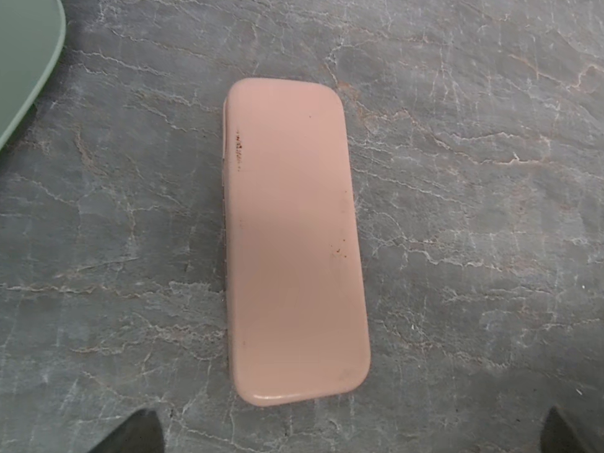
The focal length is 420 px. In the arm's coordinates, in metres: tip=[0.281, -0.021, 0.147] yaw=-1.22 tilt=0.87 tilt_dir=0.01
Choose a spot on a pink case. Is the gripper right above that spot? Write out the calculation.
Pink case: pixel (298, 341)
Going straight down, the gripper lands at: (263, 382)
Offset right in the image ≈ 0.016 m
Offset up in the image ≈ 0.017 m
Image right, in the arm's axes = (cos(yaw), sin(yaw)) = (cos(-1.22), sin(-1.22)) = (0.344, -0.939)
Image up, in the arm's axes = (-sin(yaw), cos(yaw)) = (0.939, 0.344)
Move = offset right × image right + offset up × image up = 0.016 × (0.344, -0.939) + 0.017 × (0.939, 0.344) = (0.021, -0.009) m
Goal = tip + move = (0.281, -0.021) + (0.021, -0.009) = (0.302, -0.030) m
Length of the move = √(0.021² + (-0.009)²) = 0.023 m
Lined up (within 0.02 m)? 0.023 ≥ 0.02, so no
